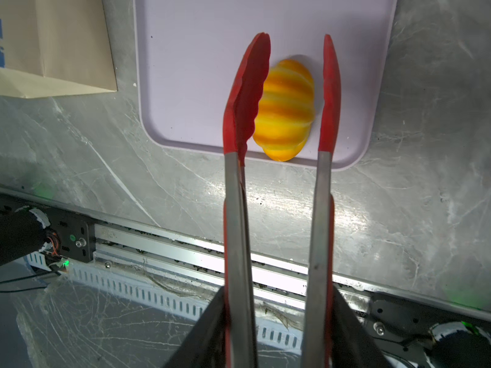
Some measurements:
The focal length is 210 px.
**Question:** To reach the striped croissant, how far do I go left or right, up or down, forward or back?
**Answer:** The fingertips need to go 0.4 inches right, 1.9 inches up and 4.9 inches forward.

